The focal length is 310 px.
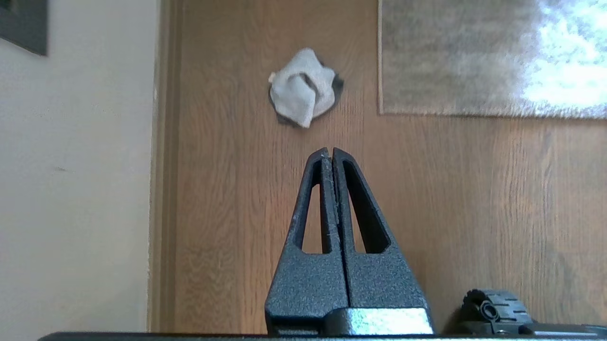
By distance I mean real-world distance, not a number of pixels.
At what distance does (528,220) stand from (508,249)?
0.234 ft

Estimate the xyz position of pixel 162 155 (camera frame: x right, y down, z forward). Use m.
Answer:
(-0.251, -0.038, 0.557)

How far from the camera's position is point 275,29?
2.041 feet

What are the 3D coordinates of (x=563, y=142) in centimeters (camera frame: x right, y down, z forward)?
(52.6, -6.8, 61.8)

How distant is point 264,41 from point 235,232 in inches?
15.26

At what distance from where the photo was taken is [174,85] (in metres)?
0.597

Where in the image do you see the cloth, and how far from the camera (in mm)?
(303, 89), 553 mm

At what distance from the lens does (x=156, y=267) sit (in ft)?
1.788

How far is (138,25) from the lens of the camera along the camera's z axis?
0.483 metres

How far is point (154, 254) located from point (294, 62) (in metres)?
0.419

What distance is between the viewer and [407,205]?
61.7 centimetres

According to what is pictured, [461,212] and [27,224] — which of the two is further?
[461,212]

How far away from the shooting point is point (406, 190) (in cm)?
61.8

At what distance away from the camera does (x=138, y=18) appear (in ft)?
1.582

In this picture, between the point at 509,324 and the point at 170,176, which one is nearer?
the point at 509,324

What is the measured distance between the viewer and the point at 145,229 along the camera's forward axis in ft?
1.728

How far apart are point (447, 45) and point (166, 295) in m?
0.726

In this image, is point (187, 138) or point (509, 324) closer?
point (509, 324)
